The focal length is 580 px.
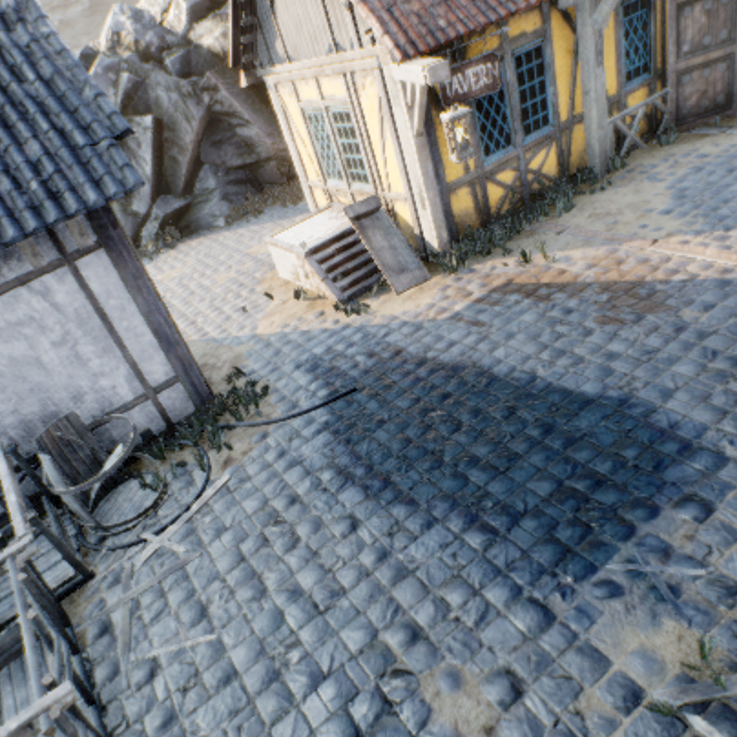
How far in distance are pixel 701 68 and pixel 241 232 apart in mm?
9689

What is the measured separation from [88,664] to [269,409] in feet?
11.0

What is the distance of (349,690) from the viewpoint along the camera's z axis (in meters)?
3.97

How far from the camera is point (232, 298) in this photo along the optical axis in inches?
421

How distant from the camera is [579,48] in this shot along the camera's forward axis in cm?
936

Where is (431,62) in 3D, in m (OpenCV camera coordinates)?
(0.70, -3.41, 6.69)

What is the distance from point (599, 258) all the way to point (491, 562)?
5075 mm

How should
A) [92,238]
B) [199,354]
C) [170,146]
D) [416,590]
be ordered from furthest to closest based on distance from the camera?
[170,146] → [199,354] → [92,238] → [416,590]

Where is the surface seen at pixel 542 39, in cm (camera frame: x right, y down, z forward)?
(261, -492, 902)

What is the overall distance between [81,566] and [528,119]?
28.6 feet

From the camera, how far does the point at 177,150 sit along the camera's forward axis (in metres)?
14.9

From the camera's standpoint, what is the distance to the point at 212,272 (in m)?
12.2

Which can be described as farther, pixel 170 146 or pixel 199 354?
pixel 170 146

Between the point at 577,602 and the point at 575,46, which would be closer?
the point at 577,602

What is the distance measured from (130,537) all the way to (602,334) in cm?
553

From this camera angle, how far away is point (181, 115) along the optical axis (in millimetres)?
14645

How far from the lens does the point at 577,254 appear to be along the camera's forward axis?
27.1ft

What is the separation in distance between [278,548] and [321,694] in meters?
1.50

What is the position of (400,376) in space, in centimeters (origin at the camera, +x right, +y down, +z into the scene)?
(38, 11, 701)

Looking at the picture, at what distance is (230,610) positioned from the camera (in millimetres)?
4836

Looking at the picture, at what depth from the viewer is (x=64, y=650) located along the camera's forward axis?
4119 mm

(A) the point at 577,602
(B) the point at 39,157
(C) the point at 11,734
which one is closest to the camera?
(C) the point at 11,734

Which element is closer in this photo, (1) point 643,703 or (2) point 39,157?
(1) point 643,703
